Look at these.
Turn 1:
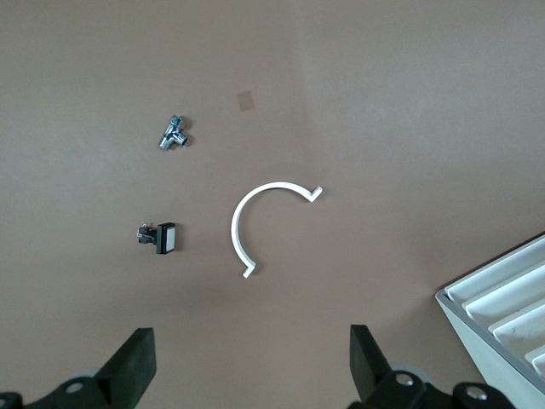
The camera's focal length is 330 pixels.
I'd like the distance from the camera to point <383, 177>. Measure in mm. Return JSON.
{"estimate_mm": 552}
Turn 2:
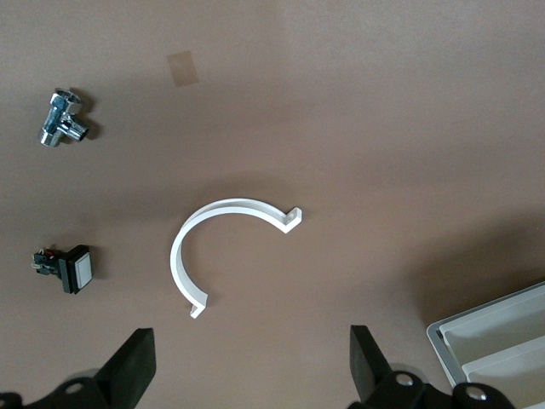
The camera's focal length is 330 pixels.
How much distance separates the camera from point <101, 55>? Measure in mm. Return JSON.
{"estimate_mm": 311}
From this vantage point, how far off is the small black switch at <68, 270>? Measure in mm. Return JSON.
{"estimate_mm": 378}
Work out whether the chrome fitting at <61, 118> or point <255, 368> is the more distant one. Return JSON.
{"estimate": "point <255, 368>"}
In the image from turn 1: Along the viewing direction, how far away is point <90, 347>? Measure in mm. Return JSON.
{"estimate_mm": 614}
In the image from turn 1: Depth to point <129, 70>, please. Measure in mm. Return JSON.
{"estimate_mm": 551}
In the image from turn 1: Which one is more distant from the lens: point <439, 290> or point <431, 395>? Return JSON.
{"estimate": "point <439, 290>"}
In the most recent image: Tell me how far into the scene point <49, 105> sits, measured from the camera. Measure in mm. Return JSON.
{"estimate_mm": 329}
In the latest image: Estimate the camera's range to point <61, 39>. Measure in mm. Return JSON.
{"estimate_mm": 305}
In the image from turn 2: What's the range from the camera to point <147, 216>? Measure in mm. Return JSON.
{"estimate_mm": 385}
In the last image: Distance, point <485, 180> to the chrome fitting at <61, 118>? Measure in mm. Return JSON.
{"estimate_mm": 462}
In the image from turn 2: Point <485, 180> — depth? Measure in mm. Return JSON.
{"estimate_mm": 380}
